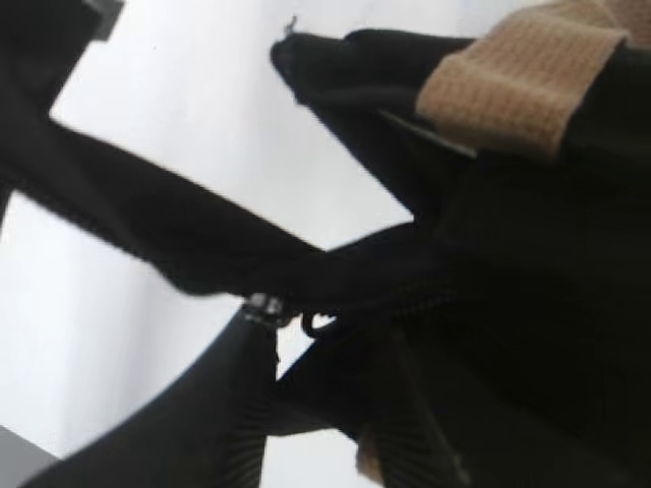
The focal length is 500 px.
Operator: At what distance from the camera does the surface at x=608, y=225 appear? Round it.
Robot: 9 centimeters
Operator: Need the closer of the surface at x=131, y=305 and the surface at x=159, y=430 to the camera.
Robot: the surface at x=159, y=430
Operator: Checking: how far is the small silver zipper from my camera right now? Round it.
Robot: 10 centimeters
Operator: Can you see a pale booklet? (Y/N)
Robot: N
